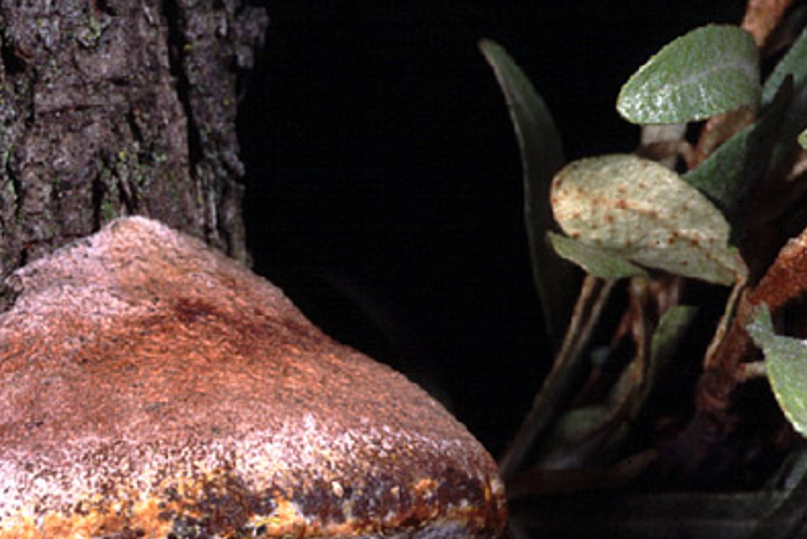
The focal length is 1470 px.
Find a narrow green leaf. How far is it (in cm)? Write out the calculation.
Position in the image: (535, 177)
Opposite edges: (500, 46), (556, 330)
Apparent span = sqrt((556 - 500)^2 + (330 - 46)^2) = 289 px
Actual span: about 3.3 cm
Depth = focal length * actual span / apparent span = 1470 * 3.3 / 289 = 16.8 cm
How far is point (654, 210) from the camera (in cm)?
14.4
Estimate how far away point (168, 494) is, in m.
0.109
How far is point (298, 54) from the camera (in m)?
0.184
